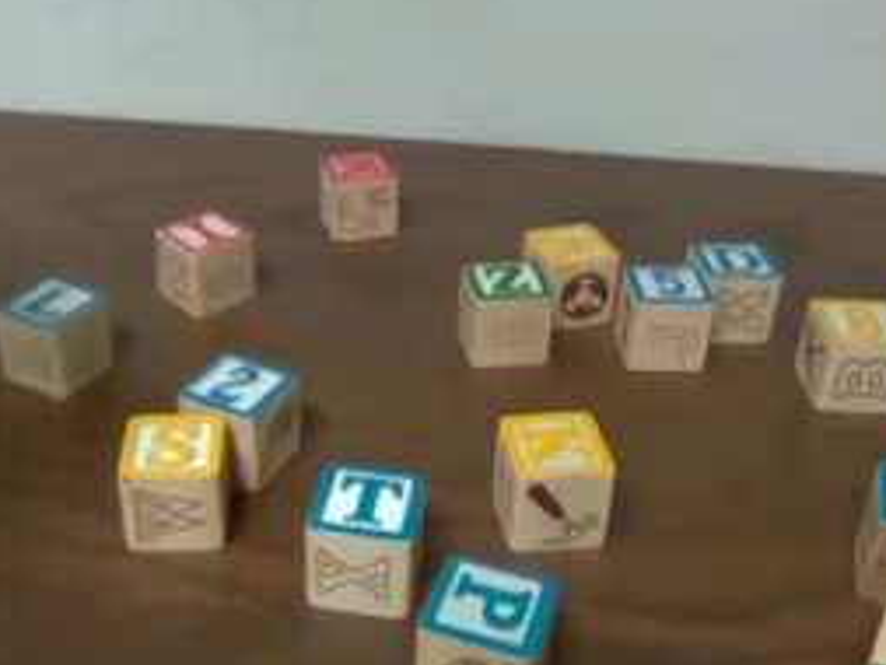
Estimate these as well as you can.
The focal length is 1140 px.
the green-bordered cube seen at 502,285, width
Measure in inches. Digits only. 1.3
What depth would a depth sensor at the camera report for the paler cube seen at 50,320? Measure in inches. Digits only. 15.7
Determine the distance from the green-bordered cube seen at 502,285 to the block seen at 488,617. Measure in inches. Digits only. 6.6
In this image, which is closer: the block seen at 488,617 or the green-bordered cube seen at 502,285? block
